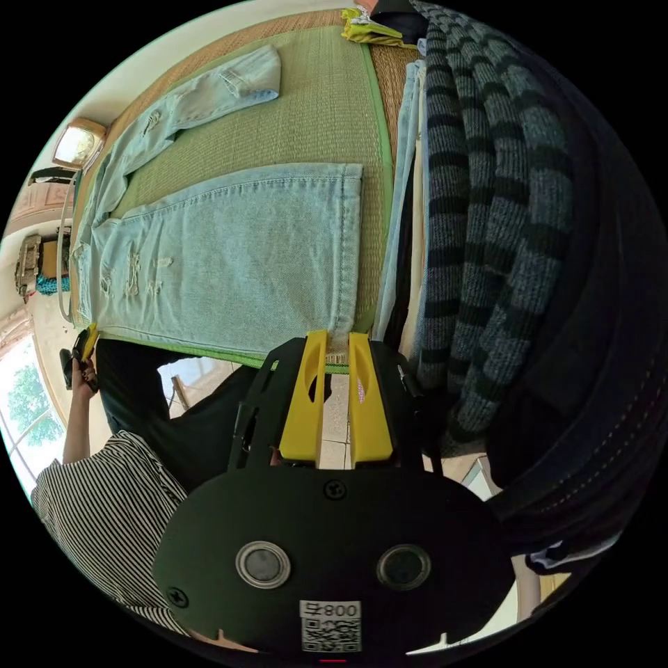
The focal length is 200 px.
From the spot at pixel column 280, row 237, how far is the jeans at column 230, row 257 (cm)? 7.0
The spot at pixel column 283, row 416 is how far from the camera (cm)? 7.0
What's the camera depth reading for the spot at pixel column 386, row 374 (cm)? 8.8
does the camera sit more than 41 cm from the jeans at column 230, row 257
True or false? False.
